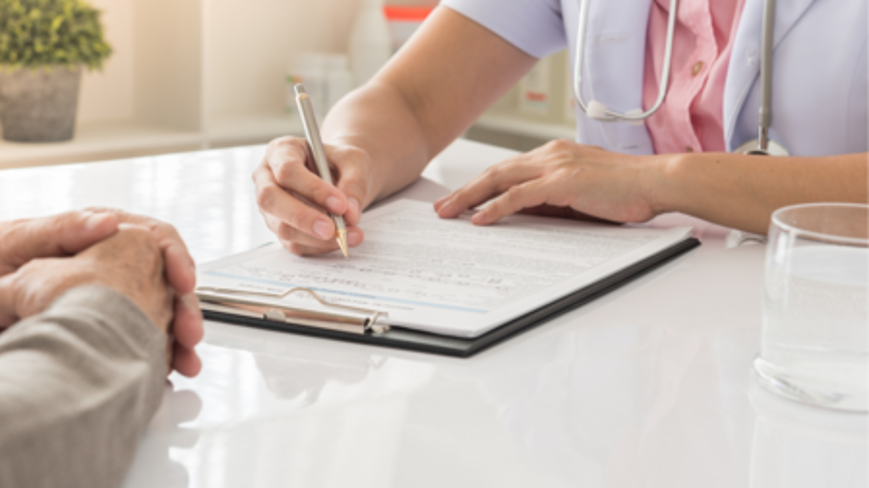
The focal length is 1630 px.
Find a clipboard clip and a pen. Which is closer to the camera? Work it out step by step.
Clipboard clip: at (293, 310), depth ≈ 100.0 cm
Pen: at (320, 157), depth ≈ 120.9 cm
Comparison: 100.0 < 120.9
Closer to the camera: clipboard clip
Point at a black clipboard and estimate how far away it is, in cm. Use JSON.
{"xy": [482, 339], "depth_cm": 96.8}
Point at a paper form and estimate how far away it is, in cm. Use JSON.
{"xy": [448, 266], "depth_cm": 108.4}
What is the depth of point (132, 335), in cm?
85.1
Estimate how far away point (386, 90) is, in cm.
150.6
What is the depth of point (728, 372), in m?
0.944
